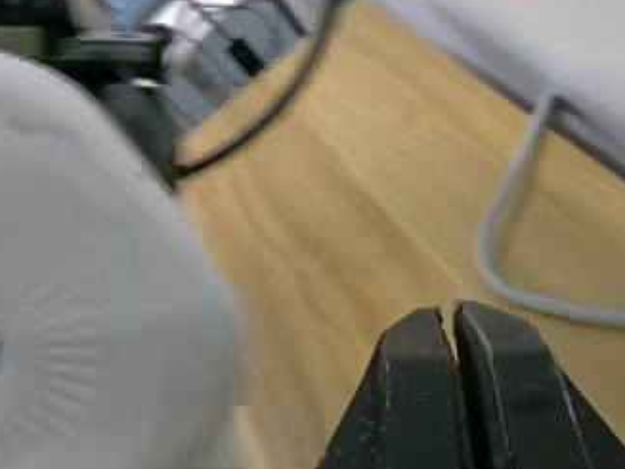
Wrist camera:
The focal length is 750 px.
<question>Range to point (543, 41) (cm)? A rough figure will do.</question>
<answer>42 cm</answer>
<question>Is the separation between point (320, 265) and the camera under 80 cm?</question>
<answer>yes</answer>
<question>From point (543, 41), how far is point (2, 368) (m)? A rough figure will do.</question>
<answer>0.39 m</answer>
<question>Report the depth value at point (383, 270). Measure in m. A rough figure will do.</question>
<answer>0.41 m</answer>
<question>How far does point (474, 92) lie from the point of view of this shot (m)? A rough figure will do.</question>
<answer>0.46 m</answer>
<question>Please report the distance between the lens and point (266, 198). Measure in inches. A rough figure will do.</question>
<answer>20 in</answer>
